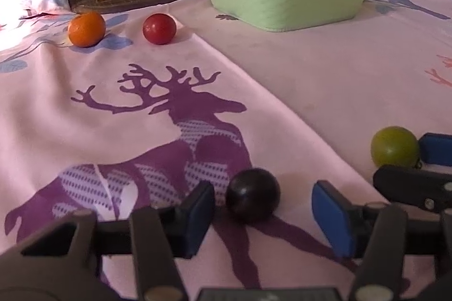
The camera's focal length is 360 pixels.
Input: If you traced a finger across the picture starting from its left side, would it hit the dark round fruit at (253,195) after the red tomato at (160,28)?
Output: yes
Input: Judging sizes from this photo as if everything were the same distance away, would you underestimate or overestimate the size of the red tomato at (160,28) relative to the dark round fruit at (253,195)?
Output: underestimate
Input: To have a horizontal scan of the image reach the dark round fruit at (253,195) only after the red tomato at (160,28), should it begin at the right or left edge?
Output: left
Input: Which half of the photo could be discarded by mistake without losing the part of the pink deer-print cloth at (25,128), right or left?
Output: right
